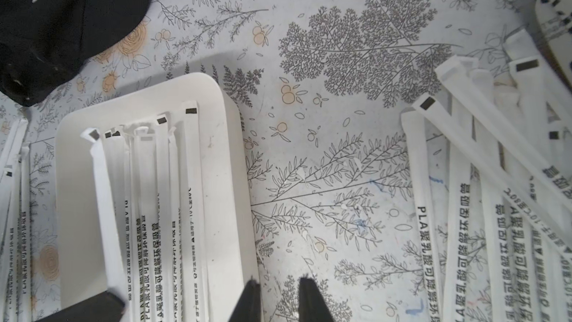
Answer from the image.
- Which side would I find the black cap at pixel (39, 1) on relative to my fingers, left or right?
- Left
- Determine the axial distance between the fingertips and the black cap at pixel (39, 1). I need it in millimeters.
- 217 mm
